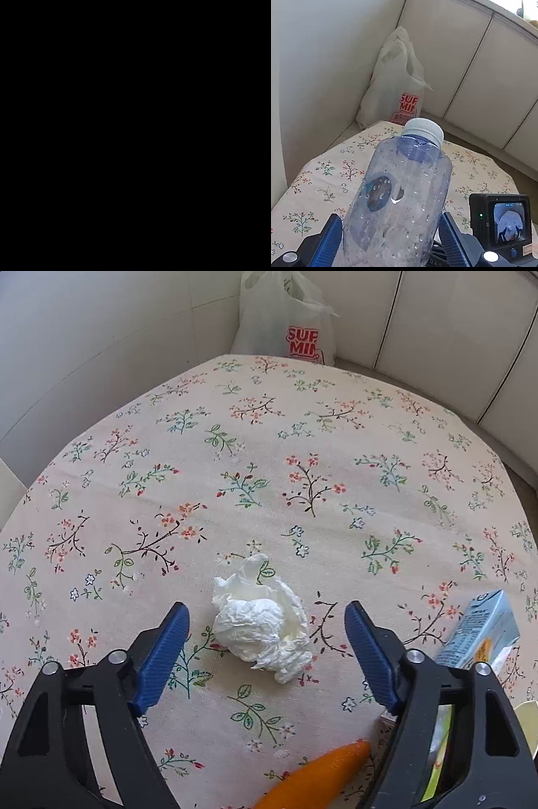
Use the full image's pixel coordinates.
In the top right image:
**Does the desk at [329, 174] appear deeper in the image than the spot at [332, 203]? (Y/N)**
Y

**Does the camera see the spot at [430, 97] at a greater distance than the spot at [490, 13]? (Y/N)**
Y

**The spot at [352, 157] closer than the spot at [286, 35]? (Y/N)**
N

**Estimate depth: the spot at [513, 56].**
Estimated at 842 mm.

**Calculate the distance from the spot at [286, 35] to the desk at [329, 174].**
Straight line: 300 mm.

